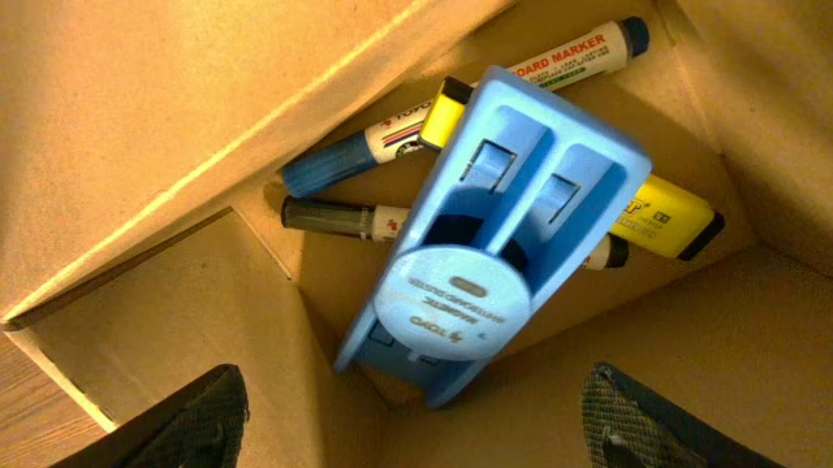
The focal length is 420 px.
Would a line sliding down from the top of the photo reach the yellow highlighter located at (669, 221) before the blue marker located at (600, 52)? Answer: No
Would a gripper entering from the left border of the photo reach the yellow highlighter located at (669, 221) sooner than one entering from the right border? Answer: No
